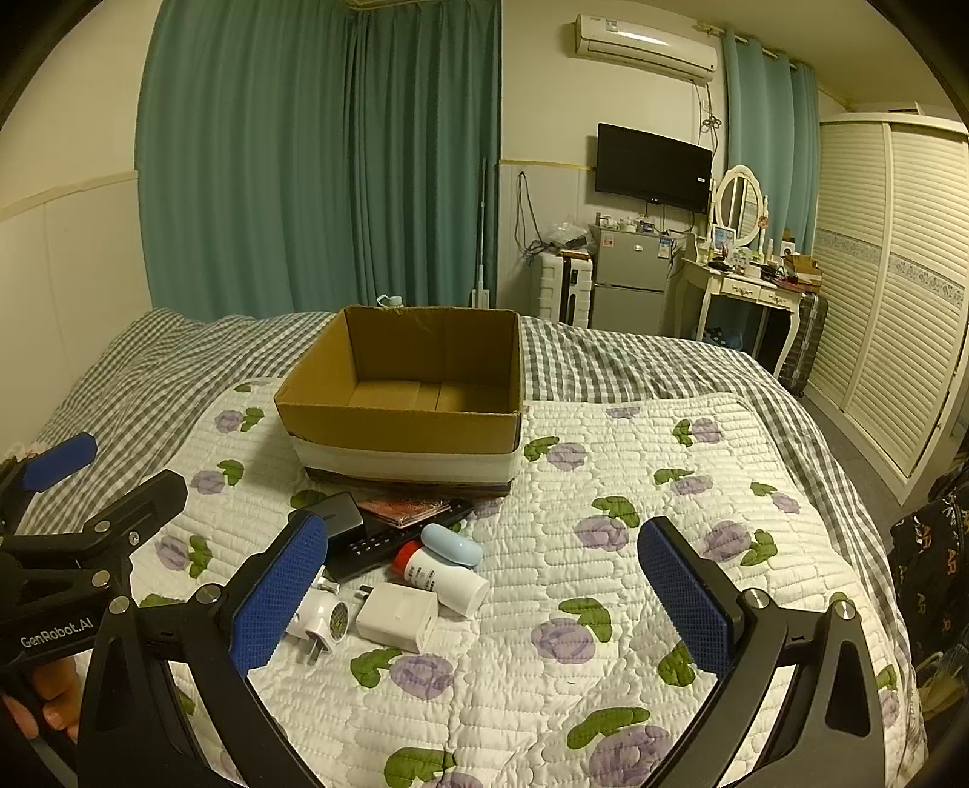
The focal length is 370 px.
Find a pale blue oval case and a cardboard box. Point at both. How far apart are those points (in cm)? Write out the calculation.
Pale blue oval case: pixel (442, 540), depth ≈ 29.1 cm
Cardboard box: pixel (405, 392), depth ≈ 47.8 cm
Gap across the image ≈ 14.5 cm
Depth gap = 47.8 - 29.1 = 18.7 cm
Total distance = √(gap across the image² + depth gap²) = √(14.5² + 18.7²) = 23.7 cm
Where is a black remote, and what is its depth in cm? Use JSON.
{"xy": [348, 562], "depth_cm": 28.2}
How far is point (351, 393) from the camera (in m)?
0.468
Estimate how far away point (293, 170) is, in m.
1.325
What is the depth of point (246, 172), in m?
1.026
